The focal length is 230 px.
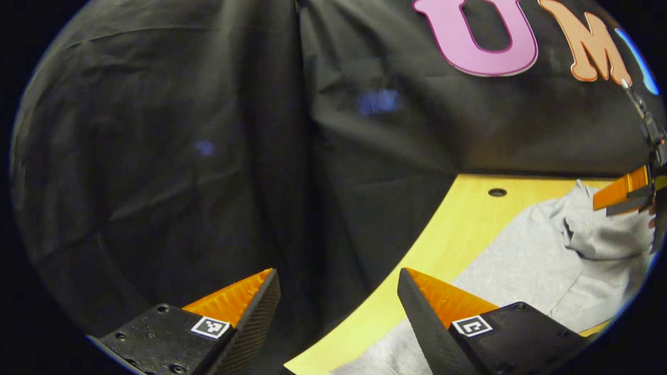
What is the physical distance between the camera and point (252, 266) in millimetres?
452

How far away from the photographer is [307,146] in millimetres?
610

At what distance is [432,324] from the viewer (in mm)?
73

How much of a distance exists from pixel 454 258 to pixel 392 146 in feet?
1.368

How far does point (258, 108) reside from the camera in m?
0.457

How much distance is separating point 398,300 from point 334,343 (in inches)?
4.50

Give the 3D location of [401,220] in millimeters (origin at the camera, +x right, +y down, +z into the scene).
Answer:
(226, 127, 721)

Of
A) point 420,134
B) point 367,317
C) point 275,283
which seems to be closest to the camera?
point 275,283

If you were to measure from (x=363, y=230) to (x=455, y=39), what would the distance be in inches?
29.13

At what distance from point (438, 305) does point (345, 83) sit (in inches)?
25.20

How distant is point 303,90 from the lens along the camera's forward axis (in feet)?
1.909

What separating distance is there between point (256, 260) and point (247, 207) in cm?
14.0

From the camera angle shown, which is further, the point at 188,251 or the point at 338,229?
the point at 338,229

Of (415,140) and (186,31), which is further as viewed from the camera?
(415,140)

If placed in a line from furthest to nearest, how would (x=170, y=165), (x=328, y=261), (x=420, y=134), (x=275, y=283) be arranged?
(x=328, y=261) → (x=420, y=134) → (x=170, y=165) → (x=275, y=283)

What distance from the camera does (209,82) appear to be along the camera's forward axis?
35.9 cm

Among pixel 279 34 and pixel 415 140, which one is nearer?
pixel 279 34

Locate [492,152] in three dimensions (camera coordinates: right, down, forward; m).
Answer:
(0.456, -0.107, 0.517)

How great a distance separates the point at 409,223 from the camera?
0.719m

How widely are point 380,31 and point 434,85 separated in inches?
9.27

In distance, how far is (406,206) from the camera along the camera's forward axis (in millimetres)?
697

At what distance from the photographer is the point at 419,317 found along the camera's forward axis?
8.9cm

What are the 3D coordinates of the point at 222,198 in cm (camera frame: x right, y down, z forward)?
(-21.5, 2.5, 39.7)
